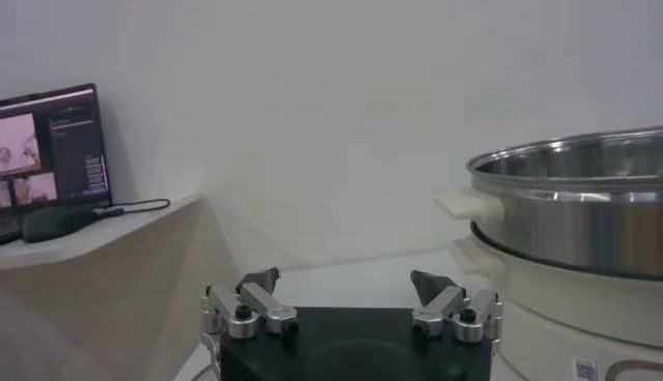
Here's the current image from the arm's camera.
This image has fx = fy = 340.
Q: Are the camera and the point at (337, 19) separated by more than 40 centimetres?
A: Yes
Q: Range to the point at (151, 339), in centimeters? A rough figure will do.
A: 85
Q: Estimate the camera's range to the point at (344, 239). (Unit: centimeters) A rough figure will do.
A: 74
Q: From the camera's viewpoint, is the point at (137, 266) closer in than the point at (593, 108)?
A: No
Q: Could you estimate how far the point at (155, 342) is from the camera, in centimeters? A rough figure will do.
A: 85
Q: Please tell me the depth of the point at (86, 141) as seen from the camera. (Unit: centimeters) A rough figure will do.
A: 71
